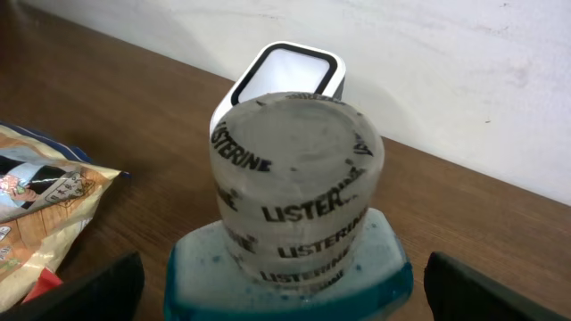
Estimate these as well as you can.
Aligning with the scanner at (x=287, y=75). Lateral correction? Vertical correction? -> right: 0.3 centimetres and up: 3.1 centimetres
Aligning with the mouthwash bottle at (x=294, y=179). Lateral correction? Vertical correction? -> right: 0.2 centimetres and up: 4.9 centimetres
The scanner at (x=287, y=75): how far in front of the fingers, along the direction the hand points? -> approximately 20.1 centimetres
